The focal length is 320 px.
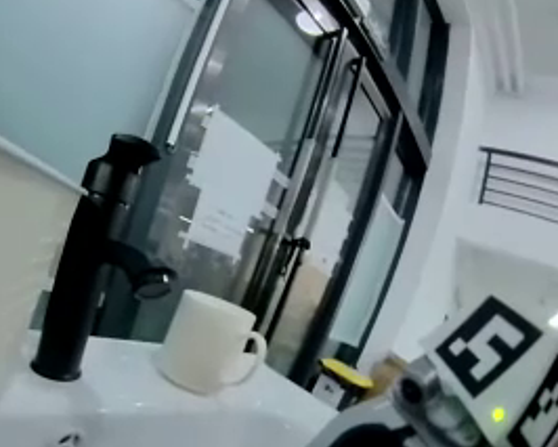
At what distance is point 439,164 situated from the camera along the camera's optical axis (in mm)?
3270

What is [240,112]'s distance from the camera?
1423mm

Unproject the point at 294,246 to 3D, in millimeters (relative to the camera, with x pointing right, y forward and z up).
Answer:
(85, 1761, -121)

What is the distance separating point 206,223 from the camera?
4.415ft

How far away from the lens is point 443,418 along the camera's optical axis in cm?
16.6

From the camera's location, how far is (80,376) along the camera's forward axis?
0.672ft

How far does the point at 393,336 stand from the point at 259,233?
1.97 m

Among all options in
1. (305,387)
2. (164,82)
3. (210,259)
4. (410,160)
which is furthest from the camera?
(410,160)

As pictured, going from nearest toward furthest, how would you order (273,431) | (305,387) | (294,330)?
(273,431) → (294,330) → (305,387)

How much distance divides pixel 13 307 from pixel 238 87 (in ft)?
4.68

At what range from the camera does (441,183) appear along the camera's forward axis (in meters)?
3.19

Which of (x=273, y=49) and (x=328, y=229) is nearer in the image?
(x=273, y=49)

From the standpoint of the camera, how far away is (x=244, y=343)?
31.3 cm

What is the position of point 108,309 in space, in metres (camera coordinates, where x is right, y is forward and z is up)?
(-0.598, 0.981, -0.287)

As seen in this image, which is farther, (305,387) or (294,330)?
(305,387)

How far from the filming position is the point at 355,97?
216.5cm

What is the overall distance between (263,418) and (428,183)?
3.34 m

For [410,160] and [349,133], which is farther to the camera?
[410,160]

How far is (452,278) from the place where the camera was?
292.4 centimetres

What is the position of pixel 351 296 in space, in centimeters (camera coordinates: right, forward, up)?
(60.1, 263.3, -57.1)

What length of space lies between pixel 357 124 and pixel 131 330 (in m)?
1.90

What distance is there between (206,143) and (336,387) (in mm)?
1940

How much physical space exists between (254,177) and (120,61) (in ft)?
2.48
